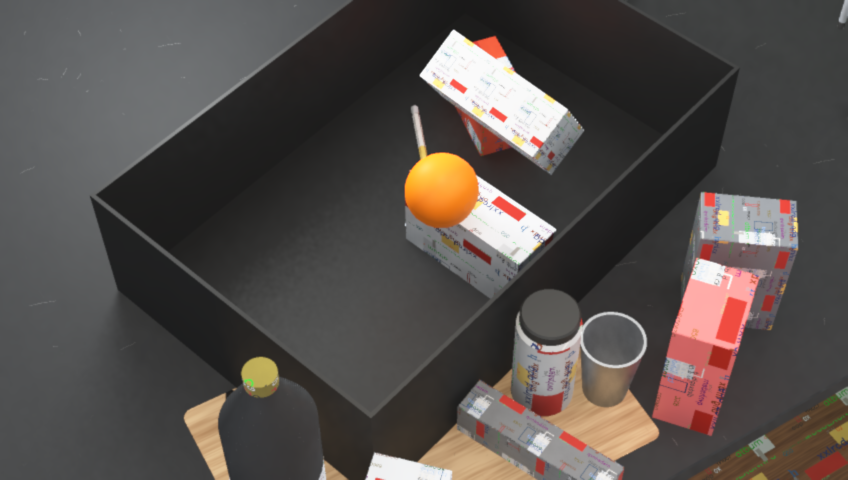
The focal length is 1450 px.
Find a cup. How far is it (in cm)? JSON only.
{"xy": [610, 348], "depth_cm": 154.6}
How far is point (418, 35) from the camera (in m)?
1.84
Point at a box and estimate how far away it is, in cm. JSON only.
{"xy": [747, 246], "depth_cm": 149.5}
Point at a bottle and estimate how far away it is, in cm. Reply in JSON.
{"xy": [270, 428], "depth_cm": 123.3}
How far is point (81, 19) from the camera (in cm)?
190.9
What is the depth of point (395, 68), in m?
1.85
